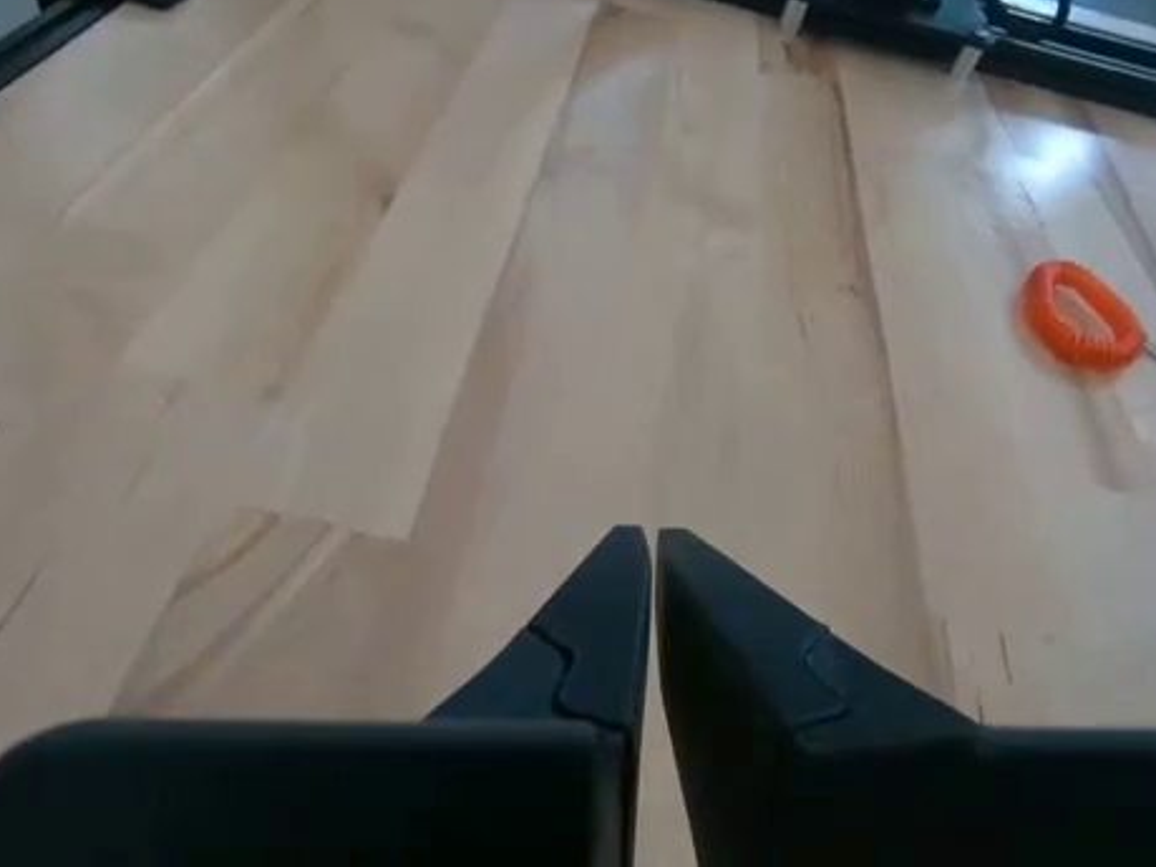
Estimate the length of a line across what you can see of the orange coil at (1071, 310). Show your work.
Actual span ≈ 5.2 cm
Edge pixels: (1033, 271), (1125, 364)
Apparent span = √((1125 - 1033)² + (364 - 271)²) = 131 px
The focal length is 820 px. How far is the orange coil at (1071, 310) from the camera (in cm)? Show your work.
Depth = focal length · actual span / apparent span = 820 · 5.2 / 131 = 32.5 cm
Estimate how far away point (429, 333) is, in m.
0.254
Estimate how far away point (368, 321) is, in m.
0.253
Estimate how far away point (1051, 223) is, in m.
0.382
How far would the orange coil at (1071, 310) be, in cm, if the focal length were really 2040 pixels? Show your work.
Depth = focal length · actual span / apparent span = 2040 · 5.2 / 131 = 81.0 cm
